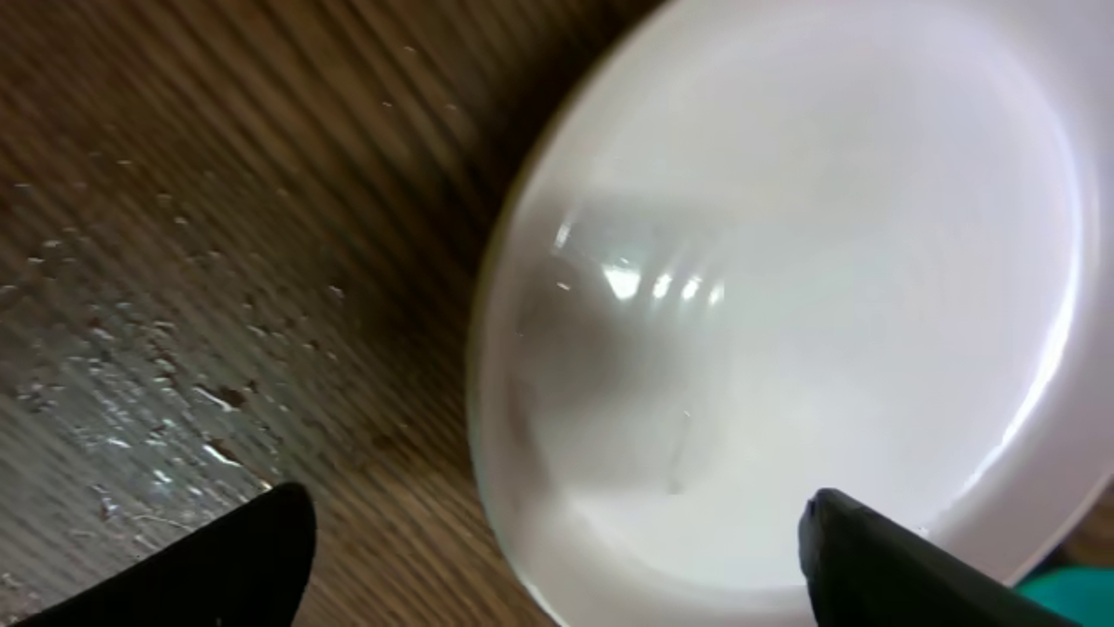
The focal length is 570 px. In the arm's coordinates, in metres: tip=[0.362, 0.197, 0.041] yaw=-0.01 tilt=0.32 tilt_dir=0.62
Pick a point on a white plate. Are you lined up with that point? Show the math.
White plate: at (798, 289)
Going straight down, the gripper lands at: (513, 418)
Offset right in the image ≈ 0.081 m
Offset up in the image ≈ 0.024 m
Image right, in the arm's axes = (cos(yaw), sin(yaw)) = (cos(-0.01), sin(-0.01)) = (1.000, -0.010)
Image up, in the arm's axes = (-sin(yaw), cos(yaw)) = (0.010, 1.000)
Move = offset right * image right + offset up * image up = 0.081 * (1.000, -0.010) + 0.024 * (0.010, 1.000) = (0.081, 0.023) m
Target = tip + move = (0.362, 0.197) + (0.081, 0.023) = (0.443, 0.220) m
Distance to move = sqrt(0.081^2 + 0.023^2) = 0.084 m
Lined up (within 0.02 m)? 0.084 >= 0.02, so no
